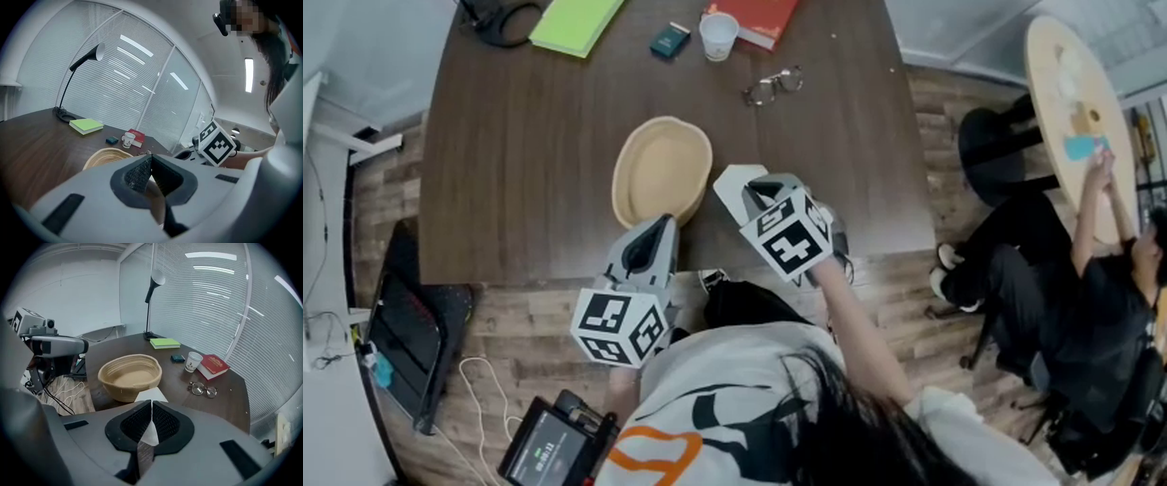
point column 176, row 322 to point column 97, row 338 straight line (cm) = 167.5
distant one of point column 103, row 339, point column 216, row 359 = point column 103, row 339
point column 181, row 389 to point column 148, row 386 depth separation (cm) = 8.6
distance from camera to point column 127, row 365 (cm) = 28.7
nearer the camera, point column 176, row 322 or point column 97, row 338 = point column 176, row 322
